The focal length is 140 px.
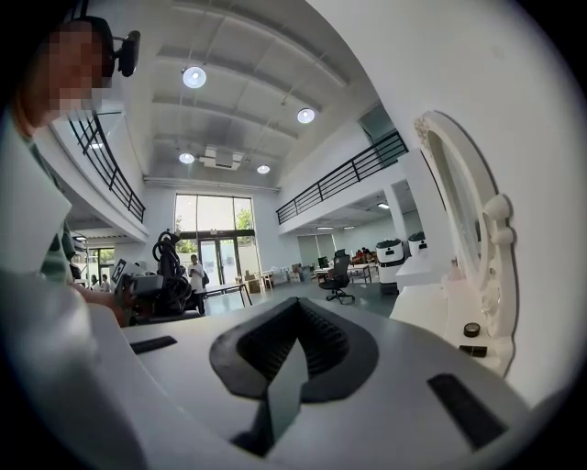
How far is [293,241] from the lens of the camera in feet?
24.339

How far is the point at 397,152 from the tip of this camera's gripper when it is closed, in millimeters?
4234

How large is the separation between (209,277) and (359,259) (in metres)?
7.511

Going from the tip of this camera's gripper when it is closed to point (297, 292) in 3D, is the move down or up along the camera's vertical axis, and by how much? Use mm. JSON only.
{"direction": "down", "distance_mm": 1968}

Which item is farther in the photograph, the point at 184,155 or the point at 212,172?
the point at 212,172

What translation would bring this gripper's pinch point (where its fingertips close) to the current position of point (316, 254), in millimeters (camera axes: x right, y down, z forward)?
(1265, 1271, 7864)

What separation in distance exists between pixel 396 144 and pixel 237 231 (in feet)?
21.694

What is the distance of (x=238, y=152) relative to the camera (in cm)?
455.1

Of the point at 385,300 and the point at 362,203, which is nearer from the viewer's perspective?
the point at 385,300

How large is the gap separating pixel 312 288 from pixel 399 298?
4173 mm

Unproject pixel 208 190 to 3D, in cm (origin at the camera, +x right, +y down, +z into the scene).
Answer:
(-392.8, -188.6, 556.2)

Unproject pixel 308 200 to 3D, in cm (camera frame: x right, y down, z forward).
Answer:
(53.0, -125.6, 543.0)

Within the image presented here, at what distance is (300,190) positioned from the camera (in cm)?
576.0

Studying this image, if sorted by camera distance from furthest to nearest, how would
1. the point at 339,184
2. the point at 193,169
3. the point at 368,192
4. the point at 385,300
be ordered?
the point at 193,169 → the point at 339,184 → the point at 368,192 → the point at 385,300

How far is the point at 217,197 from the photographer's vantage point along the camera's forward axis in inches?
229.90

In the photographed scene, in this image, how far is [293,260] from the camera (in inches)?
282.90

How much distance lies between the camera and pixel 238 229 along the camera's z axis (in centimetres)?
607.8

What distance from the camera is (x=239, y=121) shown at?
4030 millimetres

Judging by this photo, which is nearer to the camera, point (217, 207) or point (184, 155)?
point (184, 155)

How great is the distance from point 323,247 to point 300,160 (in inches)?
183.04

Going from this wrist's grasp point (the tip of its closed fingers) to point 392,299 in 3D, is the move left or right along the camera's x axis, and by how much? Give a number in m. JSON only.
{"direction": "right", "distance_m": 1.823}

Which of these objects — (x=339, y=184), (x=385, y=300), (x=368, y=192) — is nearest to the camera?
(x=385, y=300)

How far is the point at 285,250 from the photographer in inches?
277.47

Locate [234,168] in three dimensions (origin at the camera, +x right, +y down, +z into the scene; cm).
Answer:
(-253.7, -264.8, 521.1)

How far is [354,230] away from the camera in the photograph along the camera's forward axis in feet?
24.646

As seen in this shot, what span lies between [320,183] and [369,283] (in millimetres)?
3693

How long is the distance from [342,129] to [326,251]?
5846mm
